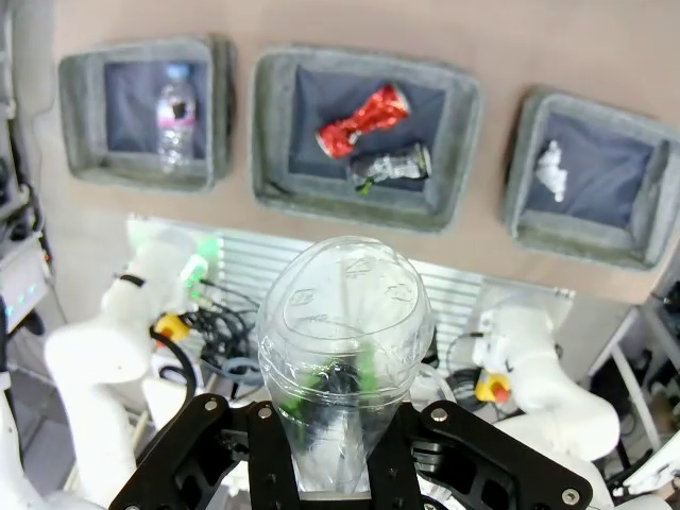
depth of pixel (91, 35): 47.8 centimeters.
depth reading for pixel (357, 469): 8.9 centimeters.
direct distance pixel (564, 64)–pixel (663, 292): 166.1 centimeters.
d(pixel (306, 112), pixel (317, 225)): 18.7 centimeters.
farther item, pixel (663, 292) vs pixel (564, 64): Pixel (663, 292).
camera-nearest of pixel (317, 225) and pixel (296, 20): Pixel (296, 20).
